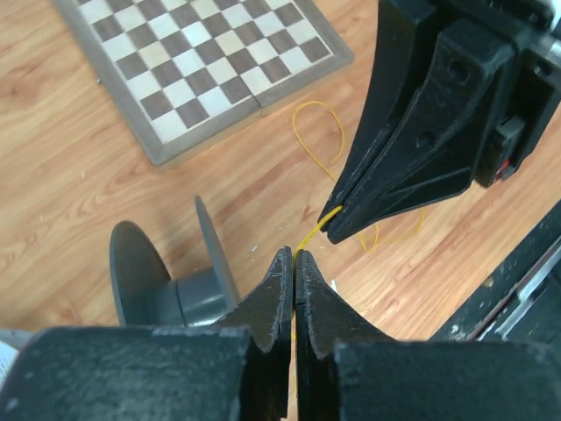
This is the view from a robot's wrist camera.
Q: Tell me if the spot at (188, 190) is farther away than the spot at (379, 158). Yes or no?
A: yes
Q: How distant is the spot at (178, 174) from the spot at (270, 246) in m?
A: 0.140 m
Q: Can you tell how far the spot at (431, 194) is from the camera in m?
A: 0.199 m
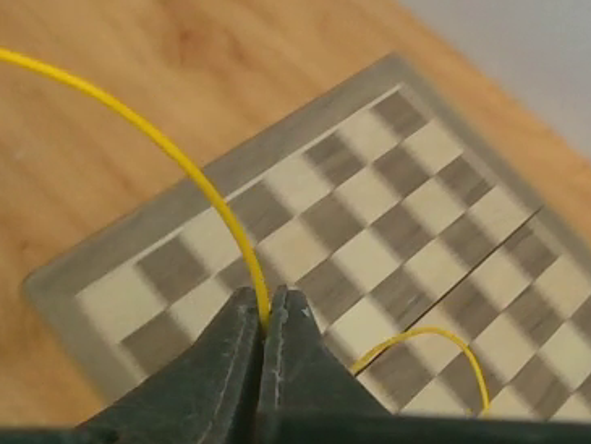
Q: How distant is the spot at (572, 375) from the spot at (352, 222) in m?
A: 0.153 m
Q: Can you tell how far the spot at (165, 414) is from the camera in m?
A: 0.081 m
